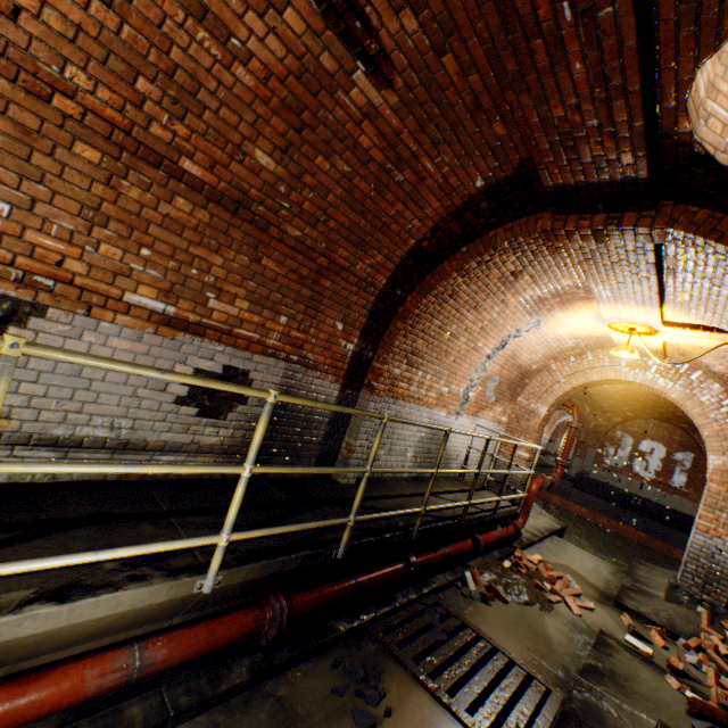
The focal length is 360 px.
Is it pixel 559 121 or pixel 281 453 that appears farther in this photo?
pixel 281 453

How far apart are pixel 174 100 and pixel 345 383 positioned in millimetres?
3288

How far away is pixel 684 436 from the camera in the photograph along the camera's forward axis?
18484 millimetres

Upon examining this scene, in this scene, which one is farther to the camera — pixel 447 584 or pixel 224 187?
pixel 447 584

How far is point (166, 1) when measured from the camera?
2.11 m

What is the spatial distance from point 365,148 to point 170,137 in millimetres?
1523

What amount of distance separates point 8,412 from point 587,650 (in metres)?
6.77

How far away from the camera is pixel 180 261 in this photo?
9.90 feet

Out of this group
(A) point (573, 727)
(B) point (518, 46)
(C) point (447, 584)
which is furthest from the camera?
(C) point (447, 584)

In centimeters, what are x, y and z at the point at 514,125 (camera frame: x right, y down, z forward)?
(123, -195, 298)

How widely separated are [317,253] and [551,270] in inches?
135

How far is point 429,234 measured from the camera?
166 inches

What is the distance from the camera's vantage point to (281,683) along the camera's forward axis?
288 cm

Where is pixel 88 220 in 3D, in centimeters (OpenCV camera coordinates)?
(-192, -100, 254)

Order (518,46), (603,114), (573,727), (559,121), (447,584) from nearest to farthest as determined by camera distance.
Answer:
(518,46) → (603,114) → (559,121) → (573,727) → (447,584)

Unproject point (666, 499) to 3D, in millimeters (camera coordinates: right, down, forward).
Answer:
(15258, 6868, 18391)

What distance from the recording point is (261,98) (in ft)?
8.63

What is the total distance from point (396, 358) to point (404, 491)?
2.08 m

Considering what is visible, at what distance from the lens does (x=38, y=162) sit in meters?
2.28

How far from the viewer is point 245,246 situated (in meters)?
3.31

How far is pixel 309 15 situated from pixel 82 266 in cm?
226

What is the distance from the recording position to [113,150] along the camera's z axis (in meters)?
2.46

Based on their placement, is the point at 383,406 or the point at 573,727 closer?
the point at 573,727
